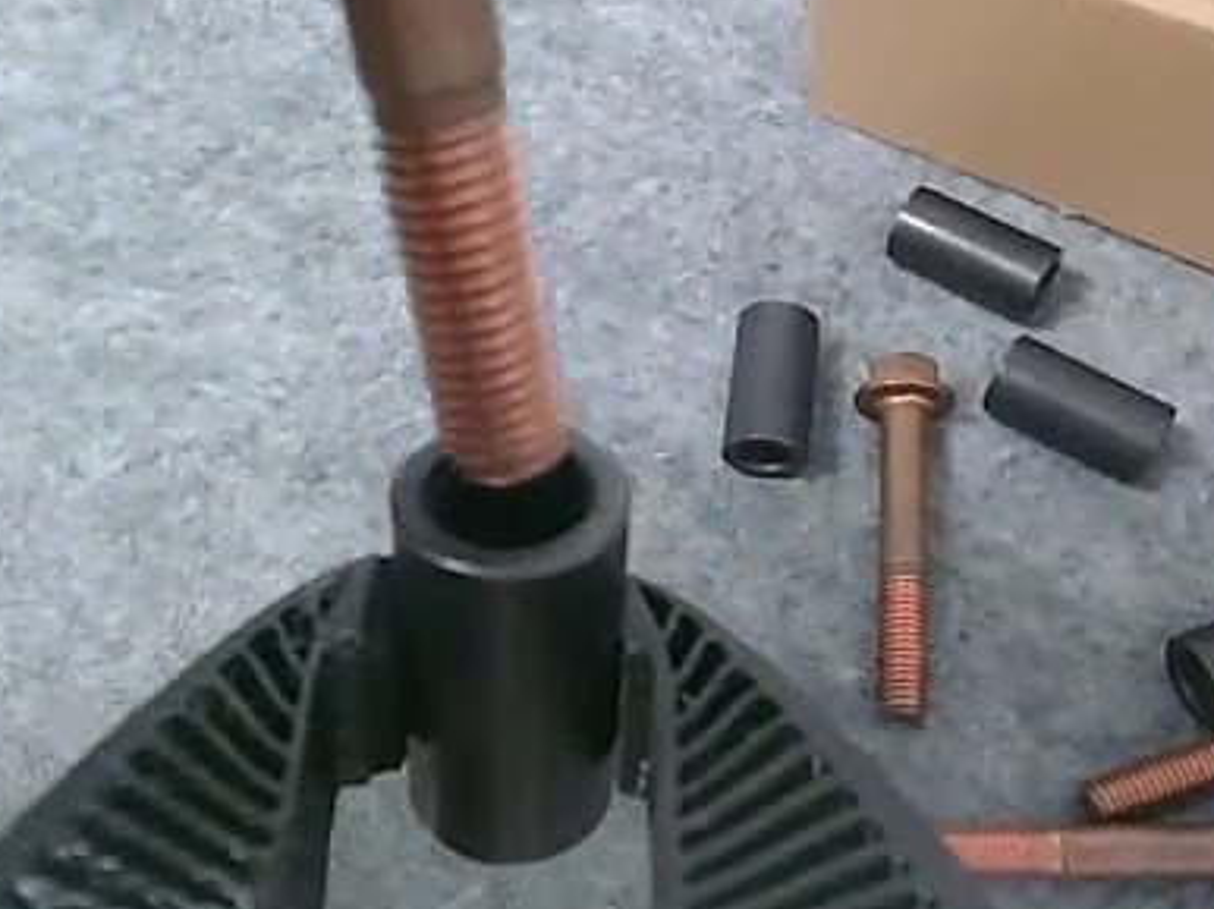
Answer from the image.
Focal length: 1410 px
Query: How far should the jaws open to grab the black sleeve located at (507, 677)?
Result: about 0.020 meters
